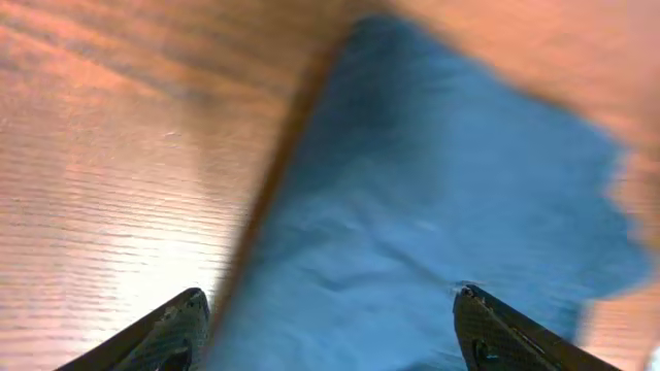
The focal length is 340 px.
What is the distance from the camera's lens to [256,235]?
7.95 inches

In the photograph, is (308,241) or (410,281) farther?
(410,281)

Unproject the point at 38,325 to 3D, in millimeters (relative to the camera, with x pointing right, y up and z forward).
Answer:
(-152, -72, 172)

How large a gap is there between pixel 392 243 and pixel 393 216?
0.061ft

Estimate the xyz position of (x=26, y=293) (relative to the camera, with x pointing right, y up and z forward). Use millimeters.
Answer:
(-156, -55, 169)

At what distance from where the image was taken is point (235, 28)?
0.617 feet

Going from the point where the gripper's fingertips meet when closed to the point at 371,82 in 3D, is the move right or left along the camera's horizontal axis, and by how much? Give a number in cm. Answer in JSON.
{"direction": "right", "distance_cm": 2.6}

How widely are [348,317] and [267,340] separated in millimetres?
54

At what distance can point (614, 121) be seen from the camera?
284 millimetres

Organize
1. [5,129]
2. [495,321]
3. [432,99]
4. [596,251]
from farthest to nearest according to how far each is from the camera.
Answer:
1. [596,251]
2. [432,99]
3. [5,129]
4. [495,321]

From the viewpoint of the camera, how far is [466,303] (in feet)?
0.296

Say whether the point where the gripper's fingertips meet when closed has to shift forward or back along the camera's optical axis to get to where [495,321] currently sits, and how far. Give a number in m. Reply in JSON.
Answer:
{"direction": "back", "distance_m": 0.021}

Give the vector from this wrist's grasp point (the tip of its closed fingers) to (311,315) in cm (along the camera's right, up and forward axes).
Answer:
(-1.2, -5.0, 12.2)

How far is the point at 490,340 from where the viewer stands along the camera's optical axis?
0.076 meters

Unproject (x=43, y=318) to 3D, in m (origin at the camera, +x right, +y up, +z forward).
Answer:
(-0.150, -0.069, 0.172)

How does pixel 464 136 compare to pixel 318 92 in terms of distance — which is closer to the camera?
pixel 318 92

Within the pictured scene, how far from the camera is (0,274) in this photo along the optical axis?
0.543ft

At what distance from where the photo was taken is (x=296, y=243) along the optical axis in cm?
21.0

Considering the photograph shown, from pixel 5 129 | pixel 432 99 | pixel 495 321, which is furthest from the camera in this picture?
pixel 432 99

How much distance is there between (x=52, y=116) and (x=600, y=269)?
1.362 feet

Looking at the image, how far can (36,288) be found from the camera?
0.170 meters

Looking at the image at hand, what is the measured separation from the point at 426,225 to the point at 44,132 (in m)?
0.229

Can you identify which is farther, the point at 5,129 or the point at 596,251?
the point at 596,251

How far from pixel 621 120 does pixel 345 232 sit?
26.5cm

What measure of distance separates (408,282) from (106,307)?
186mm

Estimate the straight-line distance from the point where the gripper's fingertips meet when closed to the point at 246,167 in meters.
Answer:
0.121

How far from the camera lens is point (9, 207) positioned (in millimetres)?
164
